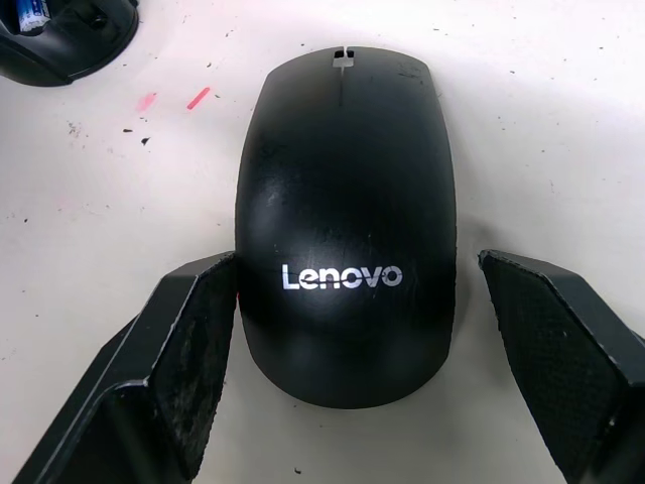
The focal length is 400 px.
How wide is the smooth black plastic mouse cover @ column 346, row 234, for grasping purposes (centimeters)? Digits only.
5
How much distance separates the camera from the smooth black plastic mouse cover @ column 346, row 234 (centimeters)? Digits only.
9
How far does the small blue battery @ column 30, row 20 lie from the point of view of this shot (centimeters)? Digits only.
14
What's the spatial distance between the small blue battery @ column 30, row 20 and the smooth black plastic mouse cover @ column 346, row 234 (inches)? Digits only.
6
